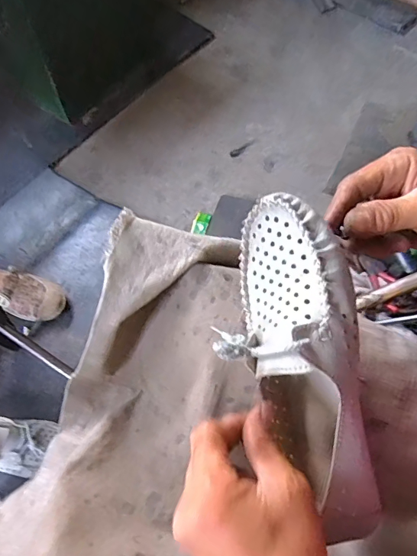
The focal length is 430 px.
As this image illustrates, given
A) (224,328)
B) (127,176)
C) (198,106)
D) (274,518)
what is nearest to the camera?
(274,518)

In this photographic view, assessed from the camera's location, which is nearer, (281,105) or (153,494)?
(153,494)

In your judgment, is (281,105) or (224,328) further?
(281,105)

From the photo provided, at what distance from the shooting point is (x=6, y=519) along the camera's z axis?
14.38 inches

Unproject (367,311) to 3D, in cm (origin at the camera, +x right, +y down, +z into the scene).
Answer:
(28.2, 6.1, 77.5)

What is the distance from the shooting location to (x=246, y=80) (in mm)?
1145

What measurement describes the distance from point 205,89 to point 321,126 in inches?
12.31

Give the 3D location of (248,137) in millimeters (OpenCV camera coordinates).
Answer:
(95, -335, 1082)

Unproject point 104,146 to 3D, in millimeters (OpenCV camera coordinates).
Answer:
(-255, -317, 1081)

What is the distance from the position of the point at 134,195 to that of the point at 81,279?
0.803 feet

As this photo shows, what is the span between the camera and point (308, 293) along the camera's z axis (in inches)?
11.02

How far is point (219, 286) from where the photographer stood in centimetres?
37.7

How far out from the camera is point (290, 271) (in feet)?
0.968

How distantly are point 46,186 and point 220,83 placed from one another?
0.512 metres

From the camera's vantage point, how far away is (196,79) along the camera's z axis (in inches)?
45.96

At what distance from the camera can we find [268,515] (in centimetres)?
22.9

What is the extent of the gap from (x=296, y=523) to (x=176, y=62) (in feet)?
3.938

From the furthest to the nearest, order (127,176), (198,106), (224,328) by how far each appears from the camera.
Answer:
(198,106) → (127,176) → (224,328)

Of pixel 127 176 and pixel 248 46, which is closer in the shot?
pixel 127 176

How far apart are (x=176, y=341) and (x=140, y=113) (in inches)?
35.74

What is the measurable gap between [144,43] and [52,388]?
2.892ft

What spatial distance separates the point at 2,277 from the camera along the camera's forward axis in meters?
0.795

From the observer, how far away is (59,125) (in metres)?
1.076
